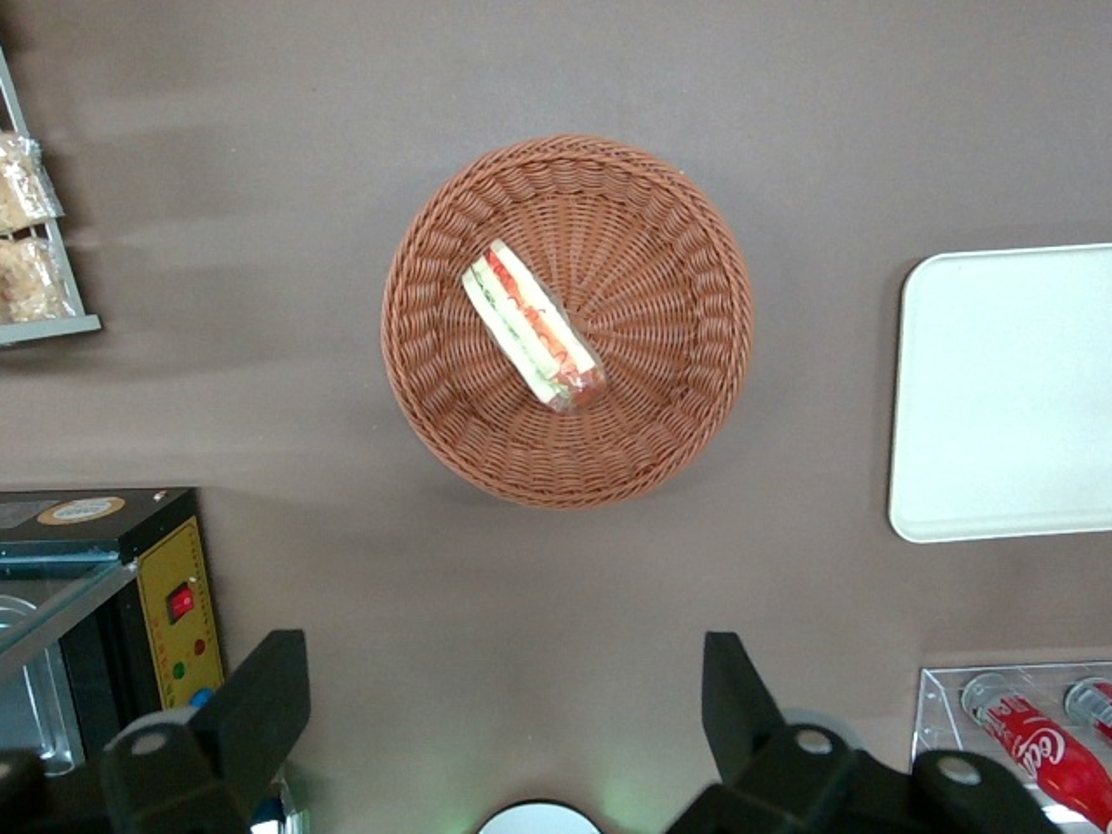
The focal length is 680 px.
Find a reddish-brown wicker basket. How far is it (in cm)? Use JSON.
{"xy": [608, 225], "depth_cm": 55.4}
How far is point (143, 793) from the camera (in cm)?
9.3
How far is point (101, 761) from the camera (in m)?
0.102
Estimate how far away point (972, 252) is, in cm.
57.2
